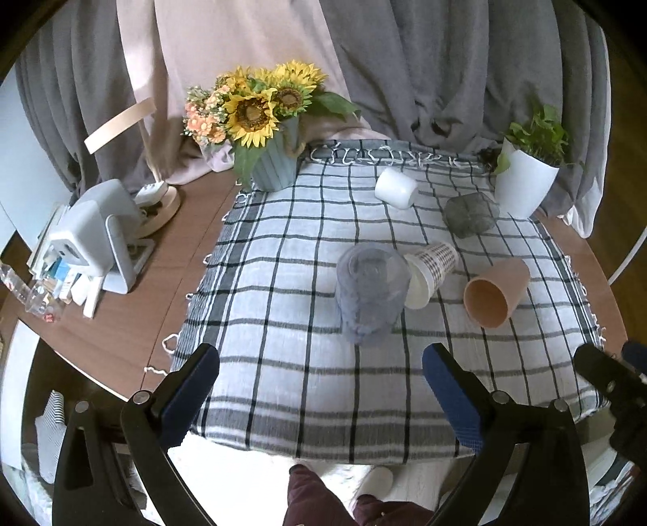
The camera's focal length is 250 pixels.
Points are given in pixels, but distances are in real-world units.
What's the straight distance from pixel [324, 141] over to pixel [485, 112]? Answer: Looks like 0.430 meters.
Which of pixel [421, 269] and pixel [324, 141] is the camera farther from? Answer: Farther: pixel [324, 141]
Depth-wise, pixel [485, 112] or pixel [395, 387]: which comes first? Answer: It's pixel [395, 387].
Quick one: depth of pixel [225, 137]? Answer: The camera is 0.329 meters from pixel [225, 137].
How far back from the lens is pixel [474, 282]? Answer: Close to 0.274 meters.
